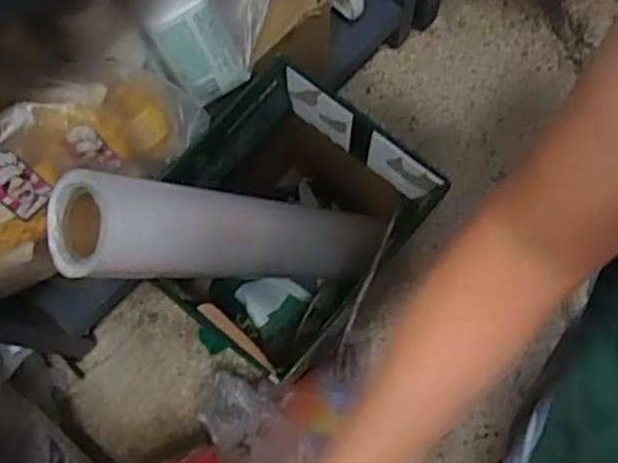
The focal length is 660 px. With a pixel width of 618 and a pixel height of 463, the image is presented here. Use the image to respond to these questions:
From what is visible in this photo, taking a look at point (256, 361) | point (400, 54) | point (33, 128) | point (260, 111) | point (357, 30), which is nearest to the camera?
point (33, 128)

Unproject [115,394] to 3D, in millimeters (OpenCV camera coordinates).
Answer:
(-218, 185, 748)

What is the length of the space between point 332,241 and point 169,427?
0.306 meters

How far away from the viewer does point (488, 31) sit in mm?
855

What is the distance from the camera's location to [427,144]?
820mm

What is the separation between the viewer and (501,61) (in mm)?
841

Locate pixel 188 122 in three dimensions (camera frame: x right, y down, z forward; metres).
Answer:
(-0.091, -0.082, 0.512)

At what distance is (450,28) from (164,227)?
0.557 metres

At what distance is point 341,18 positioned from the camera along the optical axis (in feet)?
2.420

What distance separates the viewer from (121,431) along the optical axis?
0.741 metres

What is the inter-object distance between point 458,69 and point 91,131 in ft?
1.735

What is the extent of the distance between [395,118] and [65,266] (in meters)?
0.496

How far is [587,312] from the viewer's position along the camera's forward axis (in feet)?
1.554

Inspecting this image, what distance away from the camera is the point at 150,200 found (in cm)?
45.4

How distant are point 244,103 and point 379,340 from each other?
344 millimetres

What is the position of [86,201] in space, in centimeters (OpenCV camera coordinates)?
(-14.9, -1.9, 45.2)

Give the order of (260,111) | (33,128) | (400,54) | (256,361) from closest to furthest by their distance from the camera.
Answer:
(33,128)
(256,361)
(260,111)
(400,54)

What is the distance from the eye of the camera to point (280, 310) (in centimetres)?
69.6

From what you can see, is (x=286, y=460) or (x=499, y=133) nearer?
(x=286, y=460)

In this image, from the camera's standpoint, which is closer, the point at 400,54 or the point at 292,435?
the point at 292,435

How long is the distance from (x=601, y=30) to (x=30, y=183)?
740 mm

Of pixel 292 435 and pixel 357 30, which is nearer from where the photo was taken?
pixel 292 435

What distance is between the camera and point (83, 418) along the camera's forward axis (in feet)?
2.448
